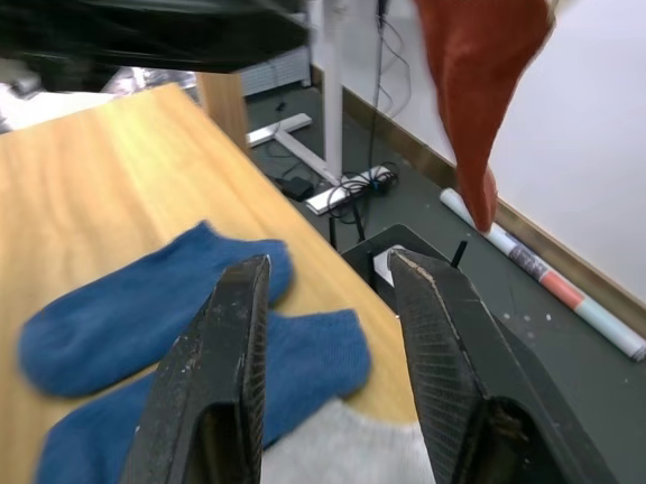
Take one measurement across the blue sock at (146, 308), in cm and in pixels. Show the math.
True span ≈ 18.3 cm
Edges: (24, 373), (276, 240)
Apparent span = √((276 − 24)² + (373 − 240)²) = 285 px
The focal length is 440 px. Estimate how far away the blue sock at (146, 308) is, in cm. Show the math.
Depth = focal length × true span / apparent span = 440 × 18.3 / 285 = 28.3 cm
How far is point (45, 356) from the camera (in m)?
0.272
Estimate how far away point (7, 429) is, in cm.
25.9
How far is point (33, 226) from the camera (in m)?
0.391
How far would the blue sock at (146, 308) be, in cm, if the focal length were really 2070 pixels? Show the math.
Depth = focal length × true span / apparent span = 2070 × 18.3 / 285 = 132.9 cm
